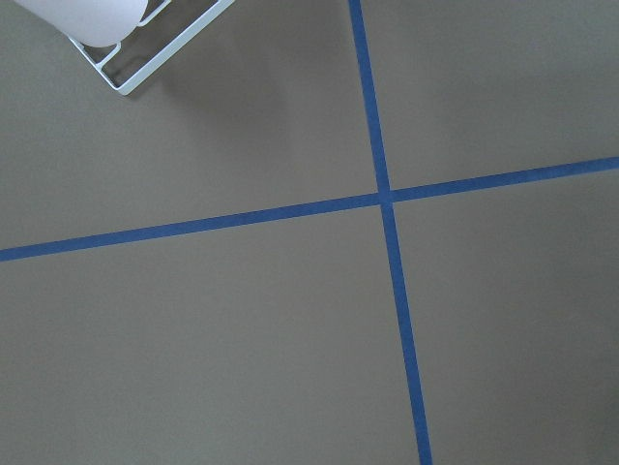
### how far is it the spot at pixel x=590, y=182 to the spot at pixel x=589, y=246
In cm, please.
5.1 centimetres

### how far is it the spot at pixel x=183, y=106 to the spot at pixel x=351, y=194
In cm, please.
16.0 centimetres

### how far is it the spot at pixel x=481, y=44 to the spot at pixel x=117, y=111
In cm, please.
30.9 centimetres

